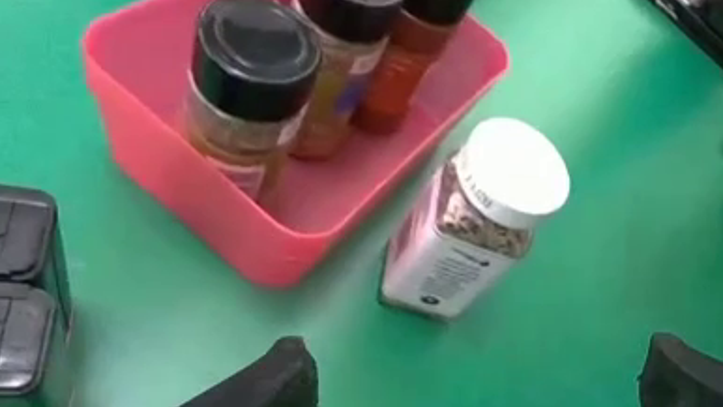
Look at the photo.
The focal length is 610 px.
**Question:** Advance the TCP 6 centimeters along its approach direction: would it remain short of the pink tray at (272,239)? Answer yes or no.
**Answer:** yes

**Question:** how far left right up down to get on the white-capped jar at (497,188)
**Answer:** 1.8 centimeters right / 0.4 centimeters up

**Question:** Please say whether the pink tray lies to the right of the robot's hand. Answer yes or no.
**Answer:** no

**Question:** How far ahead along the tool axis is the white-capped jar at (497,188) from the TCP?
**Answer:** around 12.7 centimeters

